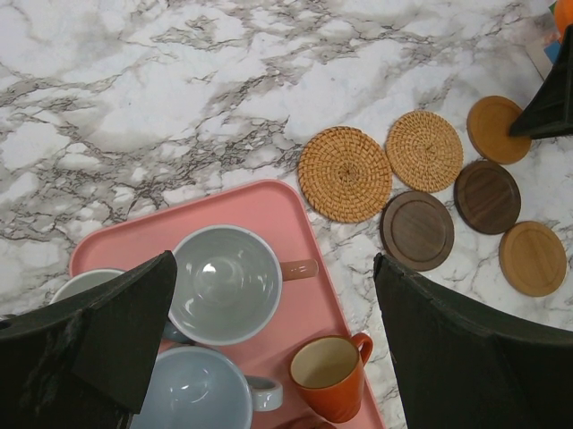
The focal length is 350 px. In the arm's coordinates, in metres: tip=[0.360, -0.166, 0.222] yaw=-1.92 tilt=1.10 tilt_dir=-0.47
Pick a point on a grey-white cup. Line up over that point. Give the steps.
Grey-white cup: pixel (231, 274)
Where the gripper would land: (242, 278)
Error right in the picture ~ -0.008 m
Error up in the picture ~ 0.004 m
Picture right, in the arm's axes = (cos(yaw), sin(yaw)) = (cos(-1.92), sin(-1.92)) = (-0.342, -0.940)
Picture up, in the arm's axes = (-sin(yaw), cos(yaw)) = (0.940, -0.342)
Move = error right * picture right + error up * picture up = -0.008 * (-0.342, -0.940) + 0.004 * (0.940, -0.342) = (0.006, 0.006) m
Target = tip + move = (0.360, -0.166) + (0.006, 0.006) = (0.366, -0.160) m
Length of the move = sqrt(0.006**2 + 0.006**2) = 0.008 m
Lined up already (within 0.02 m)? 0.008 < 0.02, so yes
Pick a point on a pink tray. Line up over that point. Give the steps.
Pink tray: pixel (267, 207)
Where the gripper would land: (242, 278)
Error right in the picture ~ 0.029 m
Error up in the picture ~ 0.073 m
Picture right, in the arm's axes = (cos(yaw), sin(yaw)) = (cos(-1.92), sin(-1.92)) = (-0.342, -0.940)
Picture up, in the arm's axes = (-sin(yaw), cos(yaw)) = (0.940, -0.342)
Move = error right * picture right + error up * picture up = 0.029 * (-0.342, -0.940) + 0.073 * (0.940, -0.342) = (0.059, -0.052) m
Target = tip + move = (0.360, -0.166) + (0.059, -0.052) = (0.419, -0.218) m
Length of the move = sqrt(0.059**2 + (-0.052)**2) = 0.079 m
Lined up already (within 0.02 m)? 0.079 >= 0.02, so no
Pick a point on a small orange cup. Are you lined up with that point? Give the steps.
Small orange cup: pixel (327, 368)
Where the gripper would land: (242, 278)
Error right in the picture ~ 0.080 m
Error up in the picture ~ -0.078 m
Picture right, in the arm's axes = (cos(yaw), sin(yaw)) = (cos(-1.92), sin(-1.92)) = (-0.342, -0.940)
Picture up, in the arm's axes = (-sin(yaw), cos(yaw)) = (0.940, -0.342)
Move = error right * picture right + error up * picture up = 0.080 * (-0.342, -0.940) + (-0.078) * (0.940, -0.342) = (-0.101, -0.049) m
Target = tip + move = (0.360, -0.166) + (-0.101, -0.049) = (0.259, -0.215) m
Length of the move = sqrt((-0.101)**2 + (-0.049)**2) = 0.112 m
Lined up (within 0.02 m)? 0.112 >= 0.02, so no
